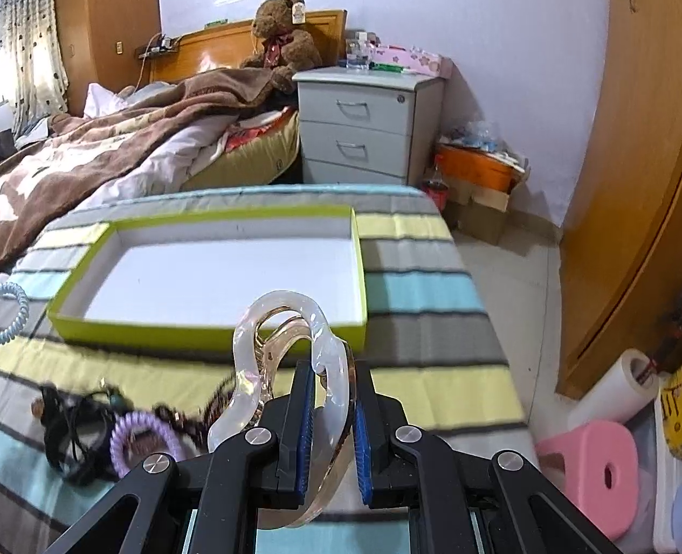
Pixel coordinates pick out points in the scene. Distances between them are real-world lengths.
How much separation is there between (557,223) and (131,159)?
1.599m

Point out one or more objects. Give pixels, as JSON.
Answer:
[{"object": "pink stool", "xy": [596, 471]}, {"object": "purple spiral tie", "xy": [143, 438]}]

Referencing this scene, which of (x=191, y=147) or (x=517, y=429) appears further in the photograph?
(x=191, y=147)

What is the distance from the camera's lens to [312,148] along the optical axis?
3.521 feet

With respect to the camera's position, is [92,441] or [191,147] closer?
[92,441]

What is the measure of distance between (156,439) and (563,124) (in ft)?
4.808

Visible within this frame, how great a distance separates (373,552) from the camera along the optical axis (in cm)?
13.1

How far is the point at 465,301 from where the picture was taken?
273 millimetres

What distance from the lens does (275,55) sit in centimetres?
102.8

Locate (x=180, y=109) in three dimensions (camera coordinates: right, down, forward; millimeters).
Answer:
(-539, -581, 935)

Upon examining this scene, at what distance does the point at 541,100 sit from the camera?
38.63 inches

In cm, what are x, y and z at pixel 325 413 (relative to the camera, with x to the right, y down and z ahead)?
(-0.5, 4.4, 10.1)

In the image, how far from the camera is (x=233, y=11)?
1.317m

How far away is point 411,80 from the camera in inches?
33.98

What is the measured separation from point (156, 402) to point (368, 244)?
0.793 feet

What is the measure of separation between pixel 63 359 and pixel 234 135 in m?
0.893

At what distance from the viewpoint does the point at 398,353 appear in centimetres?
23.3

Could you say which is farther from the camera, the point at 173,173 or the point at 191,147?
the point at 191,147
